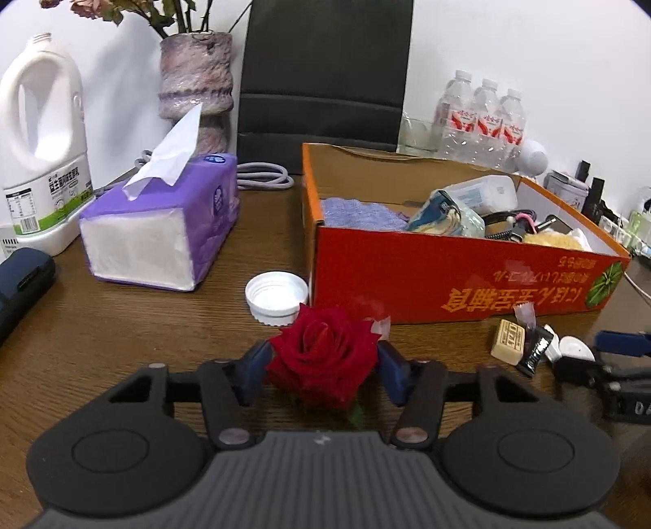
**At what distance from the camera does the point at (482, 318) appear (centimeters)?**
20.1

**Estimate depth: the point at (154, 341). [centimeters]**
16.4

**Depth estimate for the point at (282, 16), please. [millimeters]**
325

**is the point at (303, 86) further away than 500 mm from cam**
No

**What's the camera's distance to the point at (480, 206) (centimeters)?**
28.9

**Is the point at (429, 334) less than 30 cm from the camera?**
Yes

